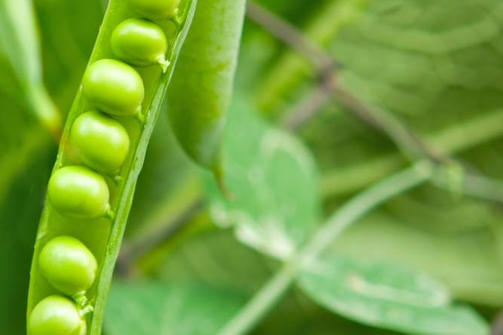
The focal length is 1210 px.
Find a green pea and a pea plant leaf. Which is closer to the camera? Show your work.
Green pea: pixel (104, 139), depth: about 17.3 cm
Pea plant leaf: pixel (391, 298), depth: about 25.6 cm
Depths: 17.3 < 25.6
Answer: green pea
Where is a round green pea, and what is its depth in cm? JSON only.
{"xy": [56, 326], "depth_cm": 17.2}
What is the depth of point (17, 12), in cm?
12.8
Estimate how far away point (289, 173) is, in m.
0.273
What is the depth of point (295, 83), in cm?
31.6
